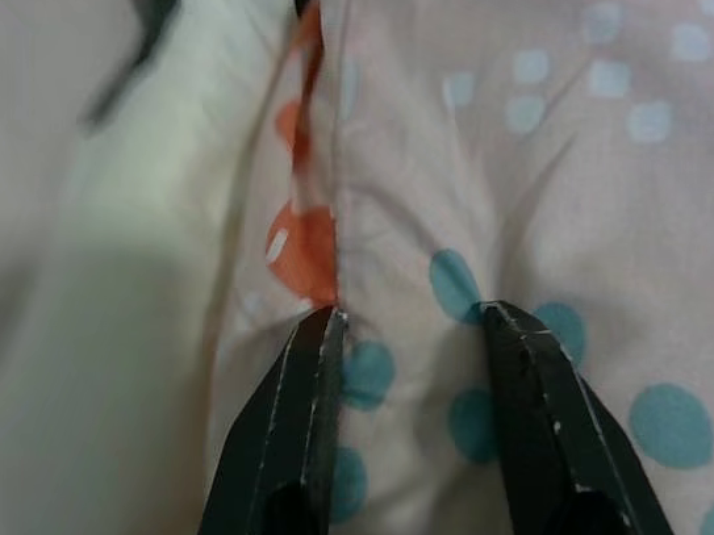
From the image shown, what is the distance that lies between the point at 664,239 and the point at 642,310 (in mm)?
16

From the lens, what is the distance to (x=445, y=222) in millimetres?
112

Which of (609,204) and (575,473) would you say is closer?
(575,473)

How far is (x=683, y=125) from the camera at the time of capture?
11.1cm

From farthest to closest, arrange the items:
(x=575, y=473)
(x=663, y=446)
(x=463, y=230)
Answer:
(x=463, y=230) → (x=663, y=446) → (x=575, y=473)

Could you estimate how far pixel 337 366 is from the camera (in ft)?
0.32

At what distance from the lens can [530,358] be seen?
0.08 meters

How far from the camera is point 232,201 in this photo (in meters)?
0.13

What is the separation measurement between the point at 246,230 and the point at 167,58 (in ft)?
0.19

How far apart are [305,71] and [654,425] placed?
0.349 feet

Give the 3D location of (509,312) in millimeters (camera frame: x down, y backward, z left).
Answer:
(8, -98, -28)

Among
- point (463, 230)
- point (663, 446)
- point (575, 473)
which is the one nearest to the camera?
point (575, 473)

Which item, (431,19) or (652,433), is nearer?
(652,433)

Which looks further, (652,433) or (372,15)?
(372,15)

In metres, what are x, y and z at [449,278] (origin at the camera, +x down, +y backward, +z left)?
(0.002, -0.108, -0.019)

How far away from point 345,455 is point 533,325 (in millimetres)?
42

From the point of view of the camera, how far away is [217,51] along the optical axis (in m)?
0.15

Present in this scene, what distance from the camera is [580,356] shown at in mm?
97

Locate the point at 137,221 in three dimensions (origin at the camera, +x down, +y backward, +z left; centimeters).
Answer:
(-1.1, -13.0, 5.2)

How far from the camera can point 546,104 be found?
0.382ft

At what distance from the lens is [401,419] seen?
0.331 ft

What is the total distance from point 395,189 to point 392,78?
3.0cm

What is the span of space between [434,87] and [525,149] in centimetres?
2.7
